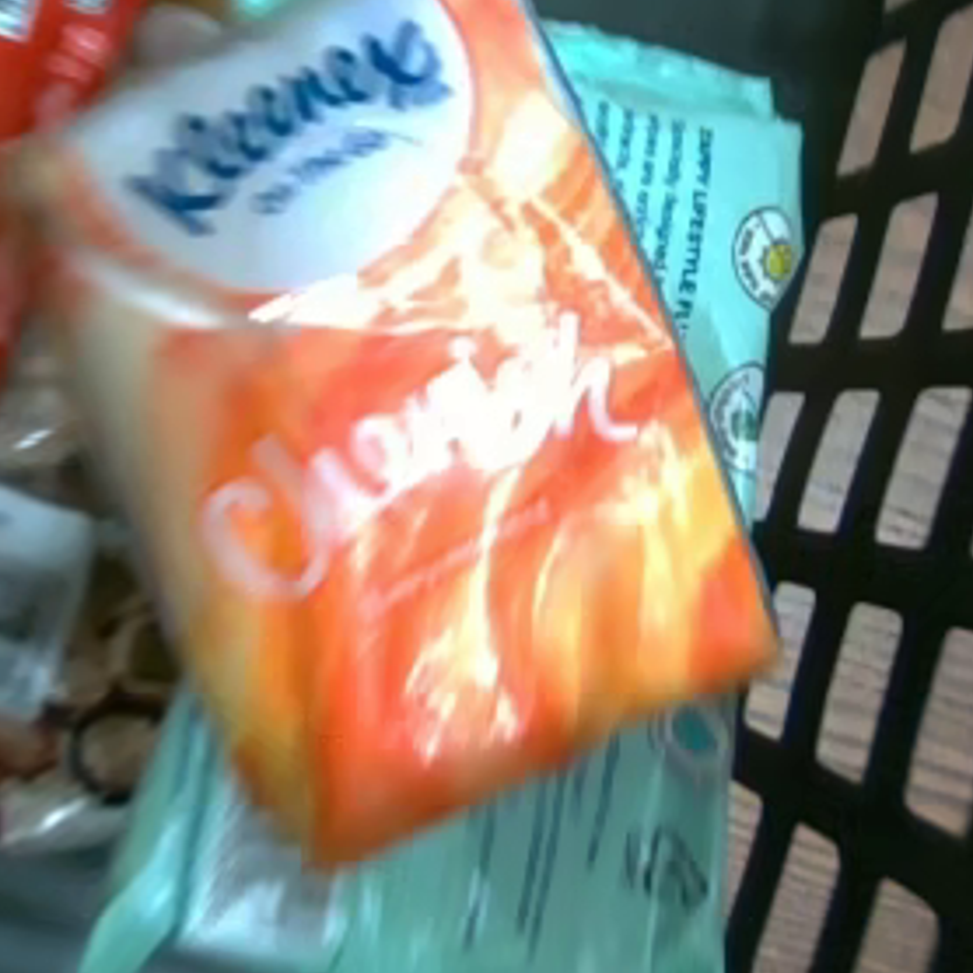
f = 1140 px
Prompt: Suppose the image is rotated so its left edge becomes the top edge. Would the orange Kleenex pack be below or above the teal packet at (547,897)?
Response: above

Prompt: Using only one horizontal arrow key, which one, right or left, walks a crosshair from the orange Kleenex pack onto the teal packet at (547,897)?
Response: right

